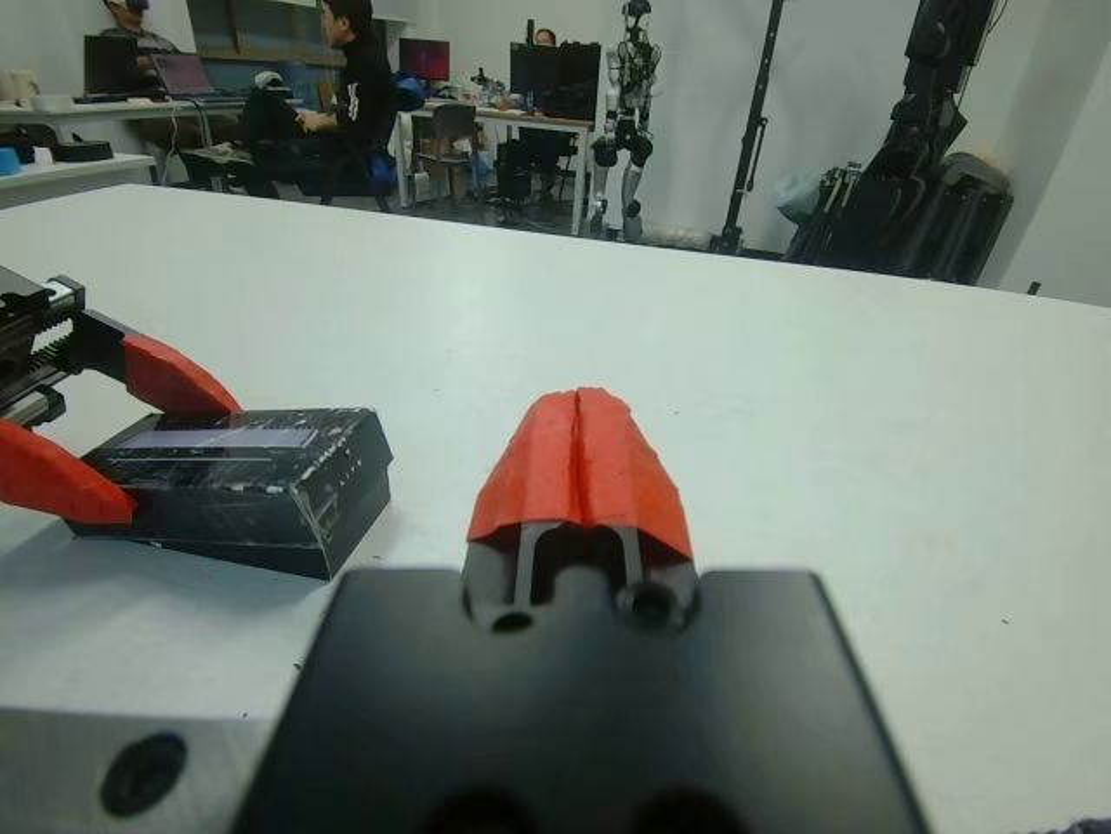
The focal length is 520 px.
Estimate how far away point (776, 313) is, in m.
0.467
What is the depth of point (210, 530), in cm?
18.6
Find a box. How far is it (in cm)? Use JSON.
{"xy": [275, 490], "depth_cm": 16.9}
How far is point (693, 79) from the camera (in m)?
2.989
